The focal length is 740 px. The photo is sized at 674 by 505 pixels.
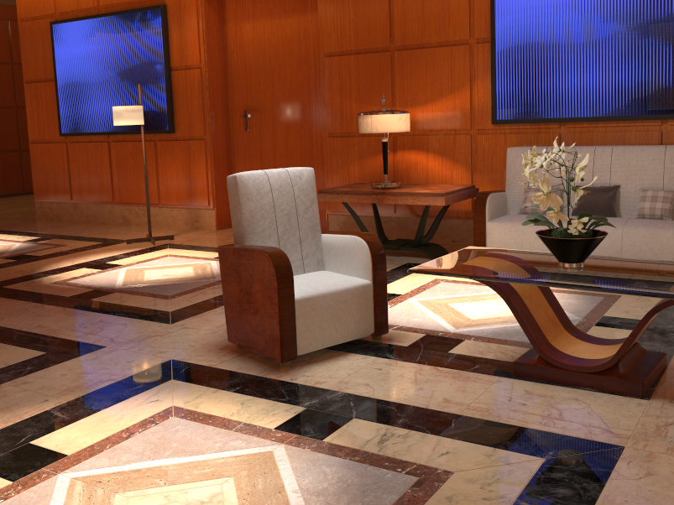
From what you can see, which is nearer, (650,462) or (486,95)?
(650,462)

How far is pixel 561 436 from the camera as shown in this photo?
289 centimetres

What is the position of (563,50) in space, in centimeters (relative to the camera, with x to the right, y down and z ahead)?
(187, -167, 607)

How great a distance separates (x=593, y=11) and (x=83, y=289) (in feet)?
15.1

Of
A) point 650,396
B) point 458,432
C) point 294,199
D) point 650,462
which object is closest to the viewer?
point 650,462

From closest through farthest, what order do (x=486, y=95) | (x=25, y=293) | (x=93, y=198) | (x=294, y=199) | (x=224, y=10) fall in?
(x=294, y=199) → (x=25, y=293) → (x=486, y=95) → (x=224, y=10) → (x=93, y=198)

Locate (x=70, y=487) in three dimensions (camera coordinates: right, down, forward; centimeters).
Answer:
(-93, 82, 264)

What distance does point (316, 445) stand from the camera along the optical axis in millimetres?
2888

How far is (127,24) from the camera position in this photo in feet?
28.3

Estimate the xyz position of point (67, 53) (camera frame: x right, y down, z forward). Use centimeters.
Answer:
(-340, -251, 926)

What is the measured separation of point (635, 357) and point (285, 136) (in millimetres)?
5420

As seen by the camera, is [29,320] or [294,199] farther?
[29,320]

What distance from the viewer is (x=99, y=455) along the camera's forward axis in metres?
2.87

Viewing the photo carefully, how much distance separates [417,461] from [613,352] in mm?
1250

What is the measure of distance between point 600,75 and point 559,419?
149 inches

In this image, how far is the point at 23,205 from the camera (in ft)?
39.7

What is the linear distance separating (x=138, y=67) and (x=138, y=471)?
6820 mm

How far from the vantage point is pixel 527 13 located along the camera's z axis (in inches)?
243

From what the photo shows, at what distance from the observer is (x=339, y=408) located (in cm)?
325

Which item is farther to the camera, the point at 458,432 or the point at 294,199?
the point at 294,199

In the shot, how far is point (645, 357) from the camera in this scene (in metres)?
3.53

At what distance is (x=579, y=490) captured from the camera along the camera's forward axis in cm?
248

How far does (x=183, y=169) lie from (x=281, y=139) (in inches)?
49.5
